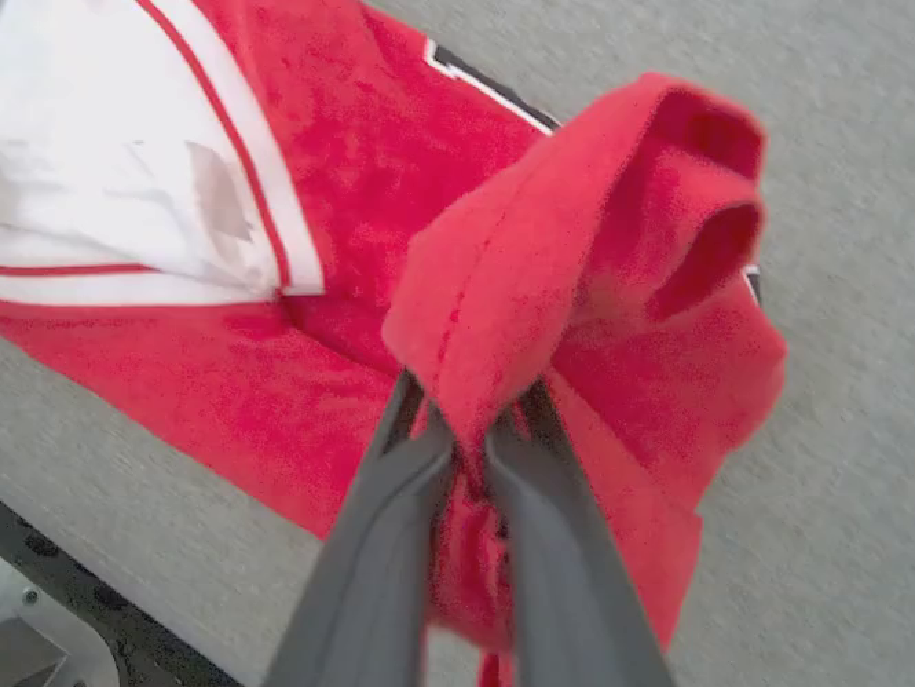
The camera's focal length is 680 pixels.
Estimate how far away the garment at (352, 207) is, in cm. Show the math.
True size ≈ 15.2 cm
Opposite edges: (210, 466), (441, 46)
Size in pixels = √((441 - 210)² + (466 - 46)²) = 479 px
Distance from the camera = focal length · true size / size in pixels = 680 · 15.2 / 479 = 21.6 cm
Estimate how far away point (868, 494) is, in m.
0.199
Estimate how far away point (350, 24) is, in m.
0.218
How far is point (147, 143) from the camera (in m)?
0.206
